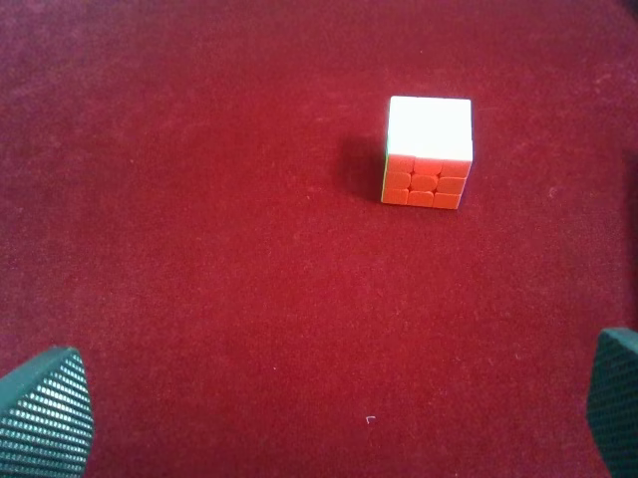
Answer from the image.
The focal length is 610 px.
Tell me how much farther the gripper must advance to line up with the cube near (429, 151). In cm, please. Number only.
28.9

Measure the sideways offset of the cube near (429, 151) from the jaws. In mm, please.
70 right

